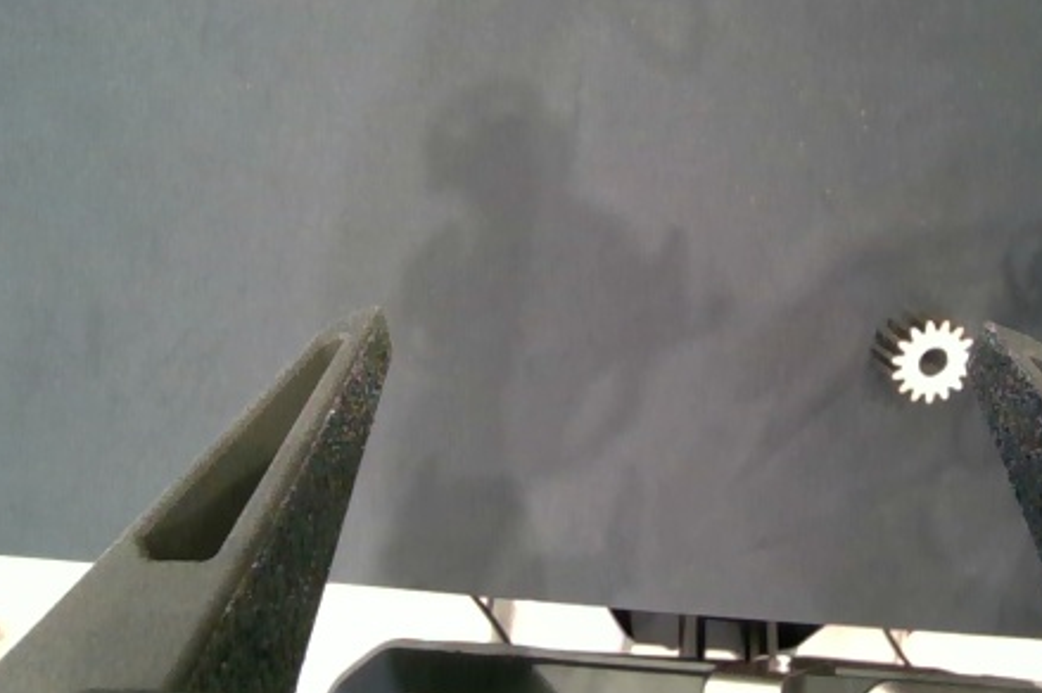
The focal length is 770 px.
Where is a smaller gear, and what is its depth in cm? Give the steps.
Pixel: (919, 342)
Opposite edges: (913, 400), (928, 318)
Apparent size = sqrt((928 - 913)^2 + (400 - 318)^2) = 83 px
Real size ≈ 4.1 cm
Depth = focal length * real size / apparent size = 770 * 4.1 / 83 = 38.0 cm
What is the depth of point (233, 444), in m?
0.092
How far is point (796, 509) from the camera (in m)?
0.419
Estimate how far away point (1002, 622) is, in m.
0.455
